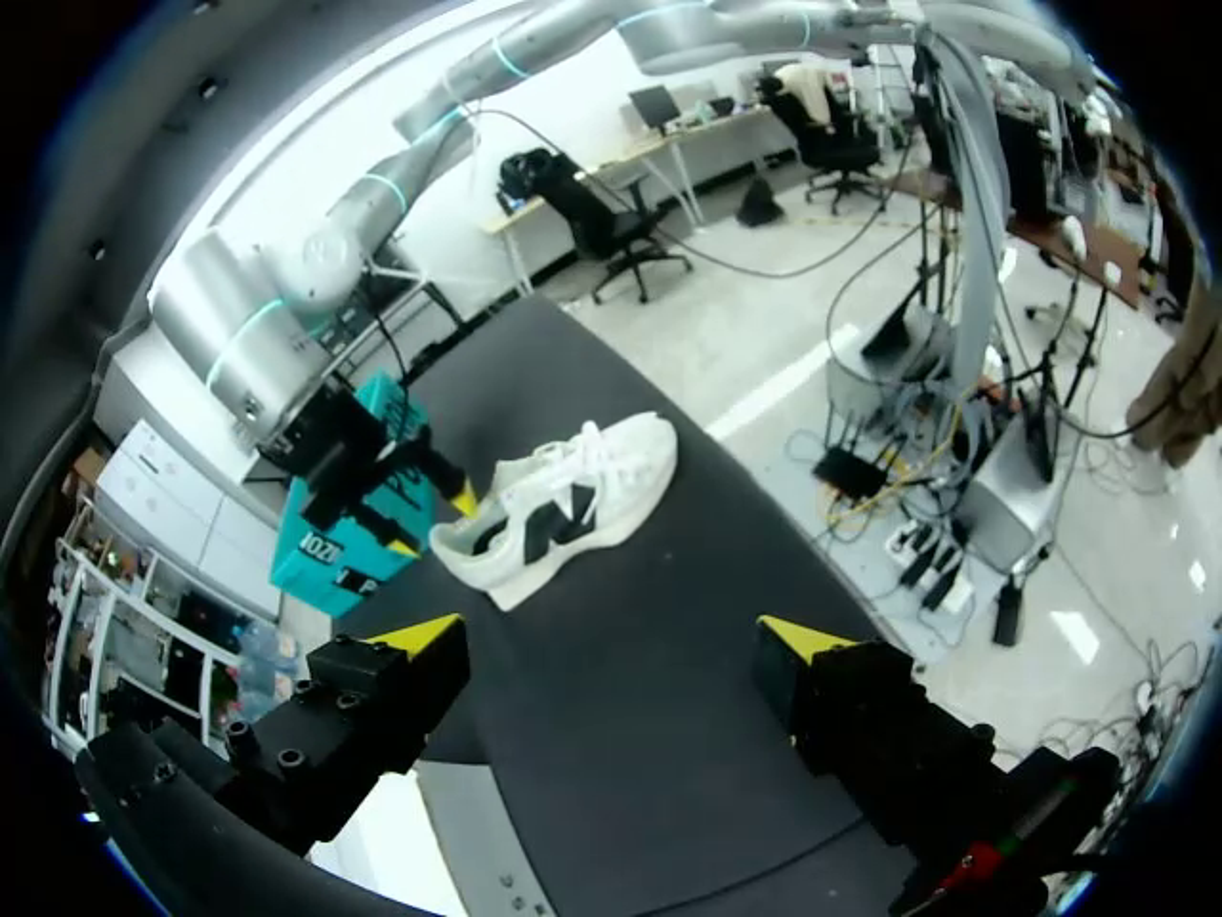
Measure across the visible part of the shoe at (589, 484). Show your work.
Actual size ≈ 27.6 cm
Opposite edges: (449, 570), (675, 433)
Size in pixels = √((675 − 449)² + (570 − 433)²) = 264 px
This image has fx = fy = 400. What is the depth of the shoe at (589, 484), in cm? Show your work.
Distance = focal length × actual size ÷ size in pixels = 400 × 27.6 ÷ 264 = 41.8 cm
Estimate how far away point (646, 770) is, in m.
0.276
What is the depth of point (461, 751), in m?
0.347
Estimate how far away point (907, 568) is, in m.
0.763
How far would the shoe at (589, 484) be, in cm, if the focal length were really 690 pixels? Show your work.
Distance = focal length × actual size ÷ size in pixels = 690 × 27.6 ÷ 264 = 72.1 cm
